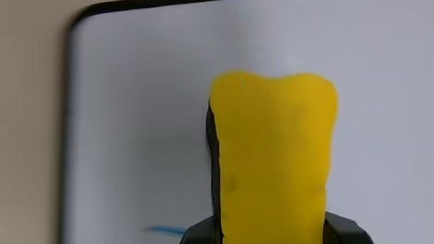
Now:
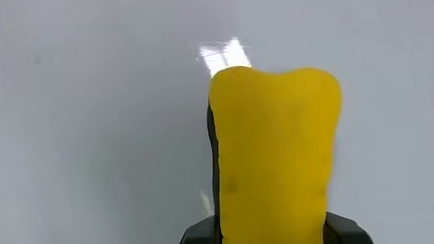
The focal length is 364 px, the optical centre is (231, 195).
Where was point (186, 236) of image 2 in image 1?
on the gripper
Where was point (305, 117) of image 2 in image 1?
moved
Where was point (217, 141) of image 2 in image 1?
on the gripper
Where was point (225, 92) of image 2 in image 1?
moved
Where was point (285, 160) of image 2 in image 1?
moved
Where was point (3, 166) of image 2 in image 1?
out of view
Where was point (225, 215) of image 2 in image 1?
moved
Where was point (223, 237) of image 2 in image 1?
on the gripper
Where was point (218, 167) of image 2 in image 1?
on the gripper
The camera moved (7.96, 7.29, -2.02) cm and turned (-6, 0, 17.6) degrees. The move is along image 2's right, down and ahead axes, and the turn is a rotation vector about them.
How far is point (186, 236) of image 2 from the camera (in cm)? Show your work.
Same point in image 1: it moves with the camera, so can't triangulate
Depth ≈ 8.4 cm
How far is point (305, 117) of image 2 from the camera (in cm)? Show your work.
Same point in image 1: it moved, so can't triangulate
Depth ≈ 9.2 cm
